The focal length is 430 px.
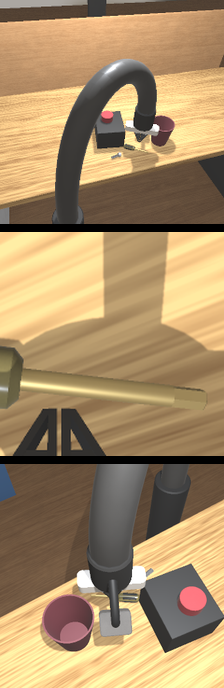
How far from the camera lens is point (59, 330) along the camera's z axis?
125mm

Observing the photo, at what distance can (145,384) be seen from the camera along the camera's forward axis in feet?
0.419

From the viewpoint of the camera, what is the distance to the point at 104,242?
0.109 metres

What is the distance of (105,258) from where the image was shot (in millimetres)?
112

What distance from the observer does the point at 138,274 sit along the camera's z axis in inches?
4.56

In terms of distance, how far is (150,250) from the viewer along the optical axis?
11.2 centimetres

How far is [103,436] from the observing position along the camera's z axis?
0.507 feet

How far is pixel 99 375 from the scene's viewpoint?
13.7 cm

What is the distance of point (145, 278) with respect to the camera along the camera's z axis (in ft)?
0.383
